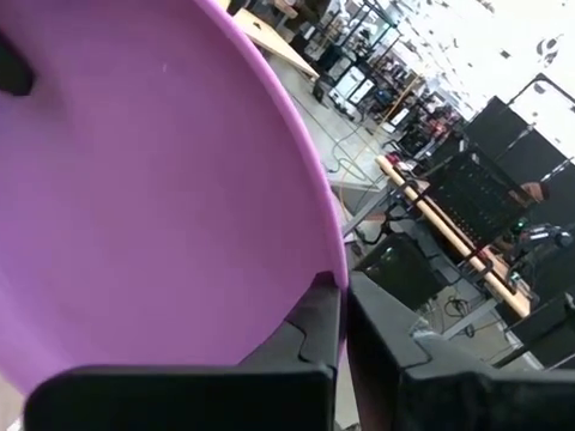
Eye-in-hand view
1. How much farther than the spot at (30, 40) is the spot at (373, 49) from the camera?
408.5 cm.
2. In this picture, how far from the camera is the spot at (223, 219)?
12.7 cm.
3. Is the distance from the camera to the spot at (36, 265) greater than the distance to the spot at (206, 103)? (yes/no)
Yes.
4. Give me the range from the camera to the spot at (231, 132).
11.2 cm.
5. I'd like the distance from the camera to the spot at (398, 201).
263.7 cm.
6. How long would a straight line from the spot at (30, 40) to the spot at (398, 201) be?
265.6 cm.
